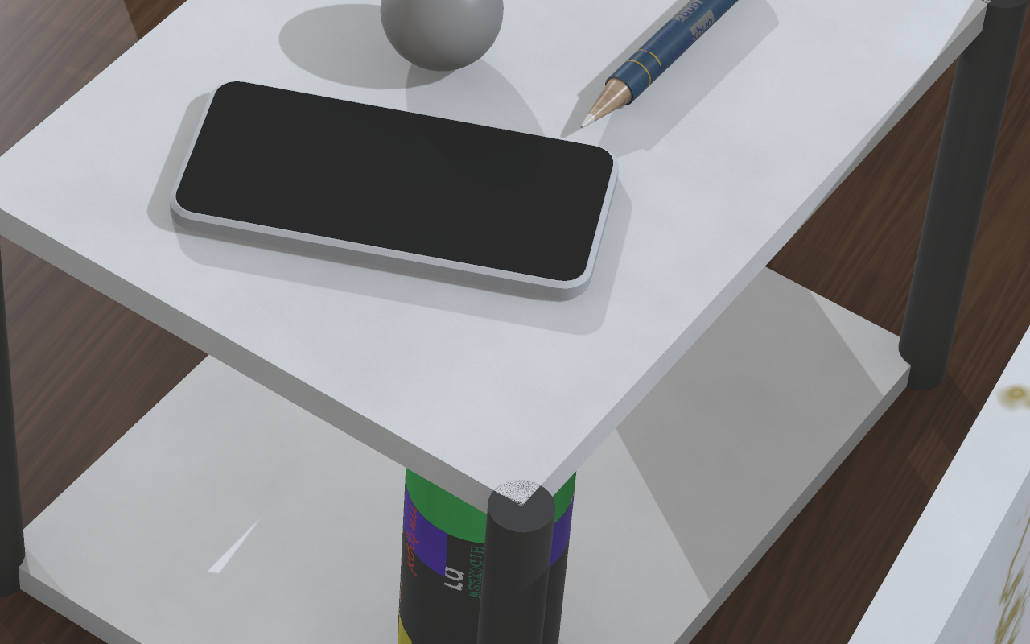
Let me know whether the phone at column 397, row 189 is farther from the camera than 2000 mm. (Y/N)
N
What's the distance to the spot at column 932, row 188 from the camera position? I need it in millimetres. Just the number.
1294
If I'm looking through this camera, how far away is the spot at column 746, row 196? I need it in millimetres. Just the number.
1140
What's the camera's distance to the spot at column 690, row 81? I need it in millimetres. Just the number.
1178
